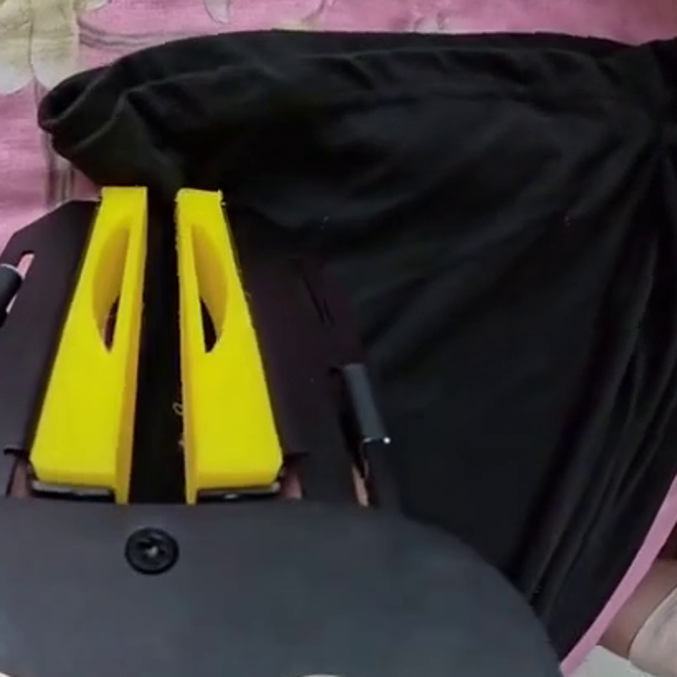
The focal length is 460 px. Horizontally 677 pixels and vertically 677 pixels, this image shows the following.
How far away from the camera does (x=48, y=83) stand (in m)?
0.143

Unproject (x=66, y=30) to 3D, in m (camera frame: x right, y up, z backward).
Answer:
(-0.106, 0.123, -0.136)

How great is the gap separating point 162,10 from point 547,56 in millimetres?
199

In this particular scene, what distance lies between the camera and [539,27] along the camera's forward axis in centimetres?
20.9

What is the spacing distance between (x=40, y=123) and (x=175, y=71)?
62 millimetres

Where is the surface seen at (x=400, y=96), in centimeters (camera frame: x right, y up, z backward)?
(3.3, 10.4, -19.3)

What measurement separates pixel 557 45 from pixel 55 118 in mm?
256

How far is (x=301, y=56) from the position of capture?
173mm

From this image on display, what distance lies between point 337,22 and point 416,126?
0.194 feet

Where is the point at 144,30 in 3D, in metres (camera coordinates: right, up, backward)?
(-0.074, 0.124, -0.148)

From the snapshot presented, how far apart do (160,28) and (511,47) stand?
0.577 feet

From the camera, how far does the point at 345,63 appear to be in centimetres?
17.9

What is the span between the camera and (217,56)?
158 mm

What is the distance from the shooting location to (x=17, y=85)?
5.43 inches

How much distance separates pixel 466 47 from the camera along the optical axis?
19.9 centimetres

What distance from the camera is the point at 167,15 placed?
0.149m

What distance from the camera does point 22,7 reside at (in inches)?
4.91
